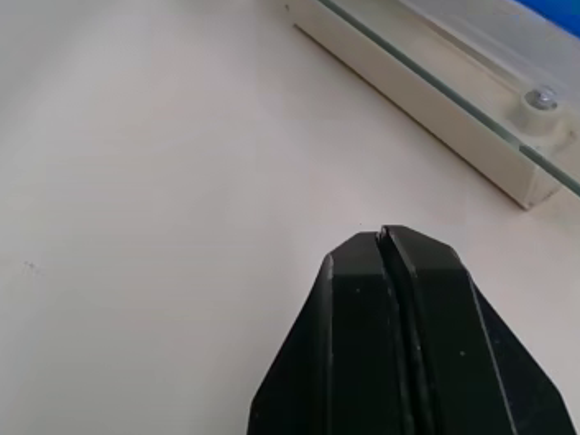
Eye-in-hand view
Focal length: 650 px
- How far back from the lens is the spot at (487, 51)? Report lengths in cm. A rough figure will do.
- 18 centimetres
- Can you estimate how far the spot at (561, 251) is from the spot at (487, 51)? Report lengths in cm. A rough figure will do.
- 6 centimetres
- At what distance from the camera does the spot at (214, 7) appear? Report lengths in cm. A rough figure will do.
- 26 centimetres
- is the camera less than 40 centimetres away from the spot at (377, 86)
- Yes
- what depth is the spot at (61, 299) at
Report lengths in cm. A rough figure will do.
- 18 centimetres
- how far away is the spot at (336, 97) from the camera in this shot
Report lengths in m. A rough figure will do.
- 0.23 metres
